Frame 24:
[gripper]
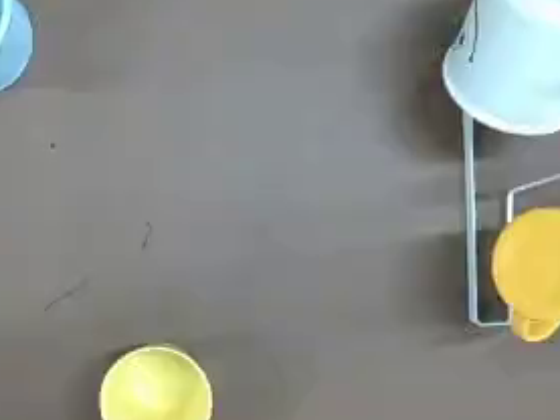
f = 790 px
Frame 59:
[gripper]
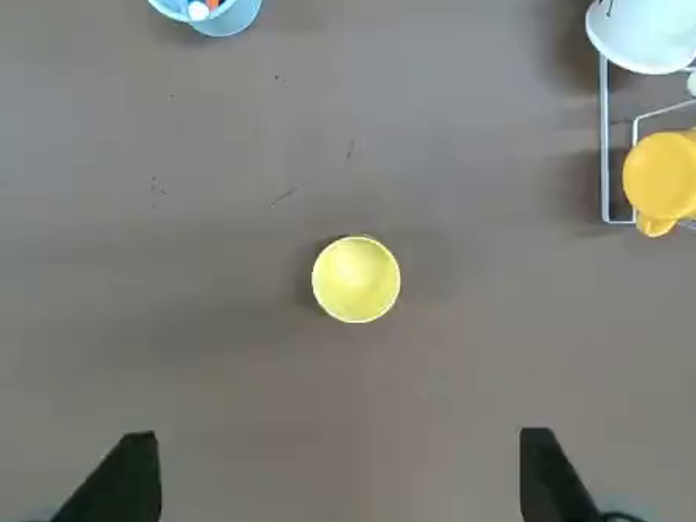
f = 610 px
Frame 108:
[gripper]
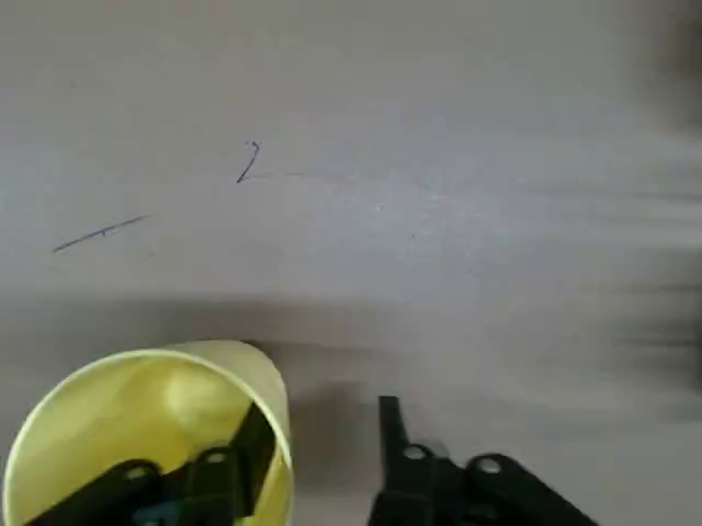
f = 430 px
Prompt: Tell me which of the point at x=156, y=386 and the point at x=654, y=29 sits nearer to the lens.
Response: point at x=156, y=386

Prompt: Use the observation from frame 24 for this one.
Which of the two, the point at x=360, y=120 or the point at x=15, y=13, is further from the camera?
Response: point at x=360, y=120

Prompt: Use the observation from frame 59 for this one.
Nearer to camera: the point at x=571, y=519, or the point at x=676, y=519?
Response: point at x=571, y=519

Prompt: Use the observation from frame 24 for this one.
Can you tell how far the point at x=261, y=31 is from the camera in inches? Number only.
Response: 23.6

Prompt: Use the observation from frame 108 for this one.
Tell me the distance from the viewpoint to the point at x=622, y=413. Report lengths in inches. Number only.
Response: 8.0

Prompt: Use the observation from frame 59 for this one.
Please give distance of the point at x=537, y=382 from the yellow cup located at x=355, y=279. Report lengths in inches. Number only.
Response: 8.5

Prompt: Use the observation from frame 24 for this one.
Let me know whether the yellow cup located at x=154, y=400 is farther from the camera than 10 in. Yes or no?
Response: yes

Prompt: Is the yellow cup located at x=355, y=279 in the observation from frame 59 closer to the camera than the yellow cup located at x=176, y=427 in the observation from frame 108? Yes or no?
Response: no

